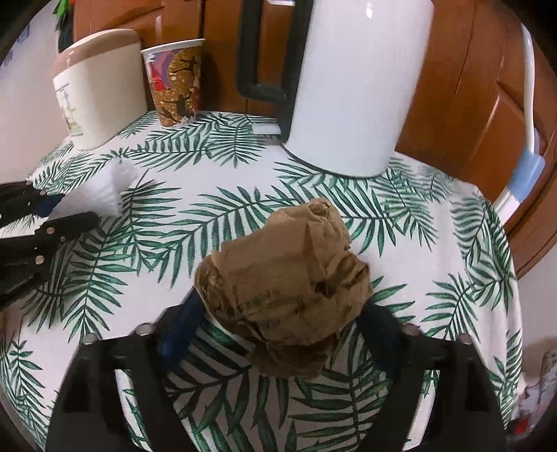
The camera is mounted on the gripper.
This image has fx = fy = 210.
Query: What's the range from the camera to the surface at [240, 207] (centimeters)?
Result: It's about 16.8 centimeters away.
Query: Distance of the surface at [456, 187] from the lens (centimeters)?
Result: Approximately 22.2 centimeters.
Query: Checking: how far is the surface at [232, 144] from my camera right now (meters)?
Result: Somewhere near 0.230 meters.
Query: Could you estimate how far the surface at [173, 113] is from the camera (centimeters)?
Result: Maybe 23.5 centimeters.
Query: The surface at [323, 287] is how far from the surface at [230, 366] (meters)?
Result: 0.068 meters or so.
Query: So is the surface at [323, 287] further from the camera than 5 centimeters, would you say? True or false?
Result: true
